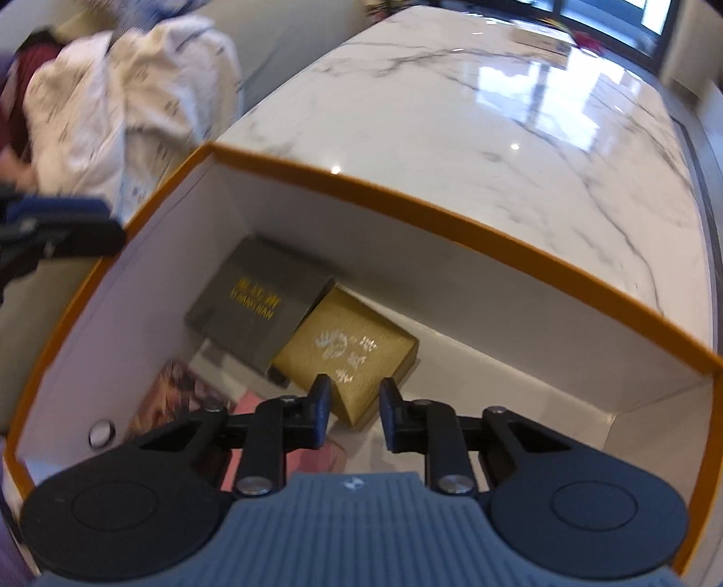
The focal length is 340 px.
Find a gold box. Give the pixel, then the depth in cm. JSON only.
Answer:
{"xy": [346, 344], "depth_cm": 18.4}

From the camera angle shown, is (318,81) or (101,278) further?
(318,81)

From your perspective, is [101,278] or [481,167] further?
[481,167]

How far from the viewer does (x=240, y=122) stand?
1.220ft

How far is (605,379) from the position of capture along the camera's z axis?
0.15 meters

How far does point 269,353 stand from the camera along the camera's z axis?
0.617 feet

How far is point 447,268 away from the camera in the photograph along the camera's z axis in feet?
0.52

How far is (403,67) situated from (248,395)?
0.46 metres

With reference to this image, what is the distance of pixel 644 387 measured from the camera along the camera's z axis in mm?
135

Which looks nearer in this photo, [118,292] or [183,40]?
[118,292]

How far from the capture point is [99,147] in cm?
47.3

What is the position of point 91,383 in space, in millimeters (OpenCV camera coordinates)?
(-154, 50, 146)

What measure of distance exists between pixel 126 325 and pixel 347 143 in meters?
0.27

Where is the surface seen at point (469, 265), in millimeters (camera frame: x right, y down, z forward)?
(48, -13, 147)

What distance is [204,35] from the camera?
1.856 ft

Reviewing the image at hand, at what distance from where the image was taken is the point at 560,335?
15.0 cm

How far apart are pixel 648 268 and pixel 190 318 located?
384mm

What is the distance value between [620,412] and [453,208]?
0.21 m

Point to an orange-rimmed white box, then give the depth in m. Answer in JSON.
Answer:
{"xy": [454, 227], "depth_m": 0.133}
